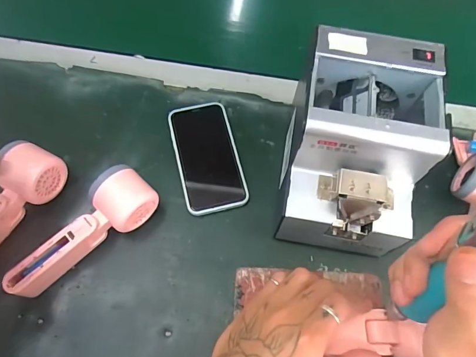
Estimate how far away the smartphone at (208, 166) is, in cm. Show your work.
Edge pixels: (195, 105), (218, 212)
Actual span parallel to the image plane ≈ 13.6 cm
Apparent span = sqrt((218 - 195)^2 + (212 - 105)^2) = 109 px
Focal length ≈ 360 px
Distance = focal length * actual span / apparent span = 360 * 13.6 / 109 = 44.9 cm
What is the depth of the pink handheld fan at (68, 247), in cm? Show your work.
Edge pixels: (12, 295), (136, 171)
Actual span parallel to the image plane ≈ 18.8 cm
Apparent span = sqrt((136 - 12)^2 + (295 - 171)^2) = 175 px
Distance = focal length * actual span / apparent span = 360 * 18.8 / 175 = 38.7 cm
